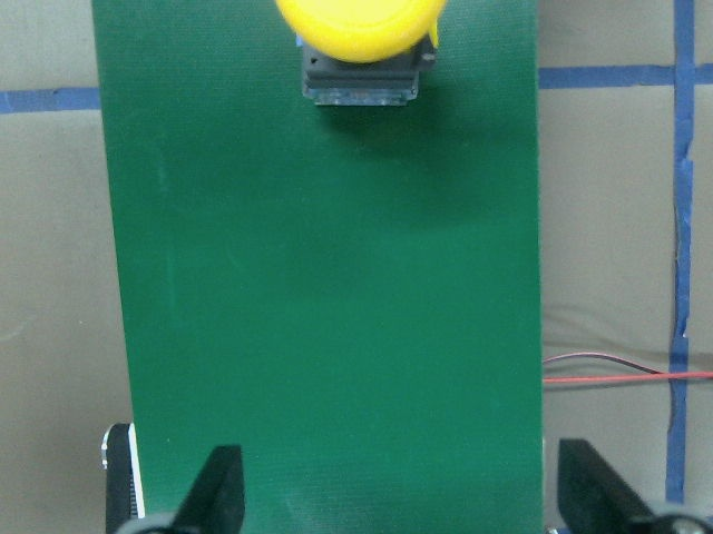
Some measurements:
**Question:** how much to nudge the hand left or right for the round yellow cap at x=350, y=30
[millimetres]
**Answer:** From here, 14 millimetres left.

